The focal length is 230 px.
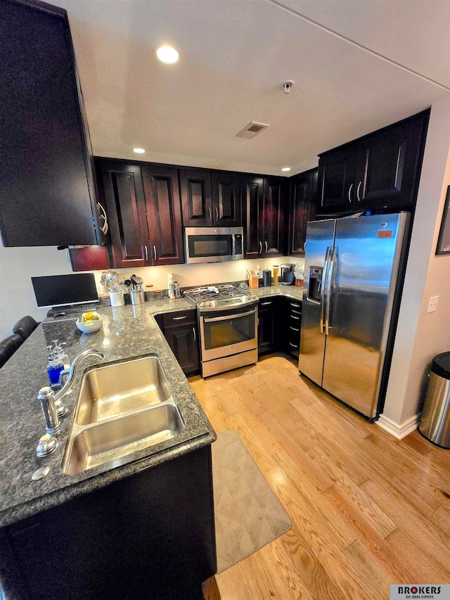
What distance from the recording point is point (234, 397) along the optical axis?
246 centimetres

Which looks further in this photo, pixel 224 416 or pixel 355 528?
pixel 224 416

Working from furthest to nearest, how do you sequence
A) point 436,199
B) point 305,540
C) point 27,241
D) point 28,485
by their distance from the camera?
1. point 436,199
2. point 305,540
3. point 27,241
4. point 28,485

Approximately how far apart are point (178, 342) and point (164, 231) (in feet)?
4.26

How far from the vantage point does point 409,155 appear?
167 centimetres

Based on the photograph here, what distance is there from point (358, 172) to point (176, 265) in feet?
7.15

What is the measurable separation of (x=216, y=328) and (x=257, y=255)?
4.10 ft

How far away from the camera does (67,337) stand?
5.98 feet

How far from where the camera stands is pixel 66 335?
187cm

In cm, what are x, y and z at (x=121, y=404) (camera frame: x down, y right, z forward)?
(61, -61, 136)

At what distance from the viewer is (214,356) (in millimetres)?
2781

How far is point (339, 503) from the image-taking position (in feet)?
4.80

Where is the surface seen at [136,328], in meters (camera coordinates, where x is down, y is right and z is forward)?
(0.24, -0.75, 1.96)

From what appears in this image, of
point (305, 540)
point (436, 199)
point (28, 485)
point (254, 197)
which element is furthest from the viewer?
point (254, 197)

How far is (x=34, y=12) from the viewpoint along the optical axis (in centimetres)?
86

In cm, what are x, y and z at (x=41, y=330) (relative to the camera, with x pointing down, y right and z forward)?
(27, -162, 204)

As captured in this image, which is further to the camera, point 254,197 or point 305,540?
point 254,197

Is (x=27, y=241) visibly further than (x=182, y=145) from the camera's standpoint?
No

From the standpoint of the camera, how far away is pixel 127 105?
4.82ft

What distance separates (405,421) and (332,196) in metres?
2.11

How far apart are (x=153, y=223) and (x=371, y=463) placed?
2942 mm

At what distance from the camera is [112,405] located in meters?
1.35

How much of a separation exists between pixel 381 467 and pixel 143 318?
7.35ft
